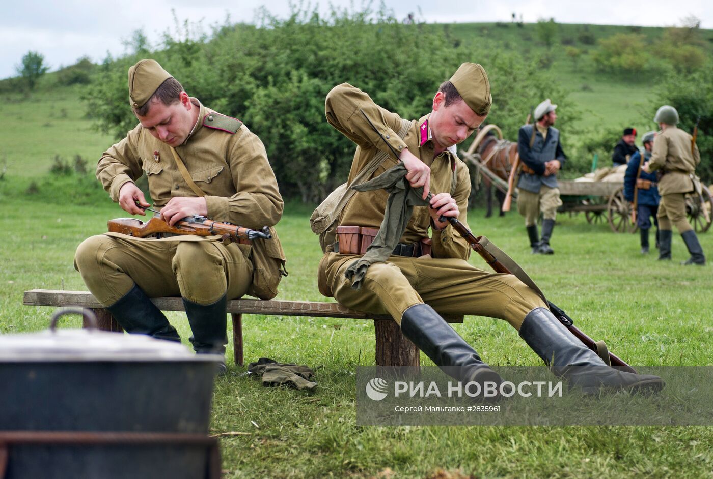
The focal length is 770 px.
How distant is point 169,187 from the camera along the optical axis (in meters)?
4.48

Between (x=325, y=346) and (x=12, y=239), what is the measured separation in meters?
9.79

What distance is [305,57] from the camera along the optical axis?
22344 mm

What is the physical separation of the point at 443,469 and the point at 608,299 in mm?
5523

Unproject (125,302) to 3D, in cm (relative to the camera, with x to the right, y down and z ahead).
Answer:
(-125, 34, 418)

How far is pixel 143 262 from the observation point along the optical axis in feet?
13.9

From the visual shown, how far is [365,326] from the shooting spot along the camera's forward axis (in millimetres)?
6641

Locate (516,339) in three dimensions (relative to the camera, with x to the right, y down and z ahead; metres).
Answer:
(1.22, 0.76, 5.86)

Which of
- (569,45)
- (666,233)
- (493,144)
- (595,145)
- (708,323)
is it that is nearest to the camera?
(708,323)

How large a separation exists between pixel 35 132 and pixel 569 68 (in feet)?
137

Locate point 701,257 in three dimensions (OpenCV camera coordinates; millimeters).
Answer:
(5084, 266, 11375)

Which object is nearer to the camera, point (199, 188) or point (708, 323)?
point (199, 188)

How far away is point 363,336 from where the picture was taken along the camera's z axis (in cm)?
598

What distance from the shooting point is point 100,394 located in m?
1.75

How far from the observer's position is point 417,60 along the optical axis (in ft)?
74.3

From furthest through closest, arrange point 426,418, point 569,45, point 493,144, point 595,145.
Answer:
point 569,45 > point 595,145 > point 493,144 > point 426,418

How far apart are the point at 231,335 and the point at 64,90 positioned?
44225 millimetres

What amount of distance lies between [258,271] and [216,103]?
17990 millimetres

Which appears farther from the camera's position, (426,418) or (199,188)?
(199,188)

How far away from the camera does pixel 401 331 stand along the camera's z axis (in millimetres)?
3859

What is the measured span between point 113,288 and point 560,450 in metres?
2.44

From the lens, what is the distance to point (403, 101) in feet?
72.1

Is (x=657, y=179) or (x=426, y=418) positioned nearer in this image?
(x=426, y=418)
